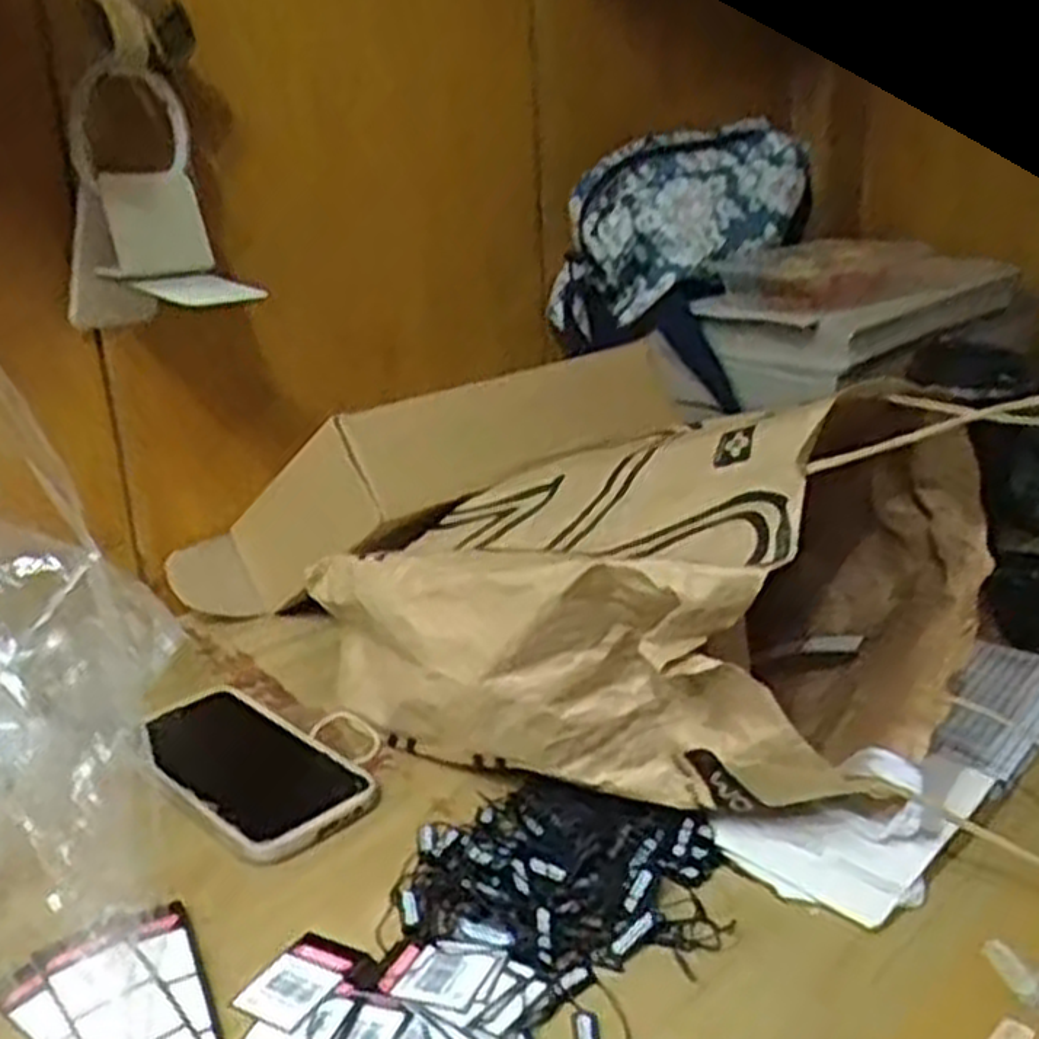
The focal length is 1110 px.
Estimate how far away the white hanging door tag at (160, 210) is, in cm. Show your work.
Endpoints: (112, 52), (110, 328)
True span ≈ 16.6 cm
Span in pixels = sqrt((112 - 110)^2 + (328 - 52)^2) = 276 px
Distance from the camera = focal length * true span / span in pixels = 1110 * 16.6 / 276 = 66.8 cm
